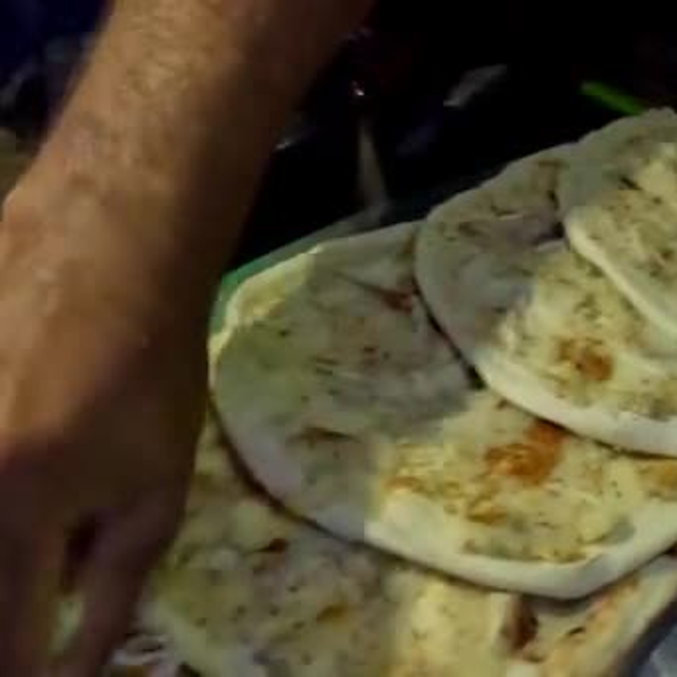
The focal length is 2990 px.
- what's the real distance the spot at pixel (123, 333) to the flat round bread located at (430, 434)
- 0.182 m
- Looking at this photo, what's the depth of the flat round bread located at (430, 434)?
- 1.114 m
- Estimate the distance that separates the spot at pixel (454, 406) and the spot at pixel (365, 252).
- 0.098 m
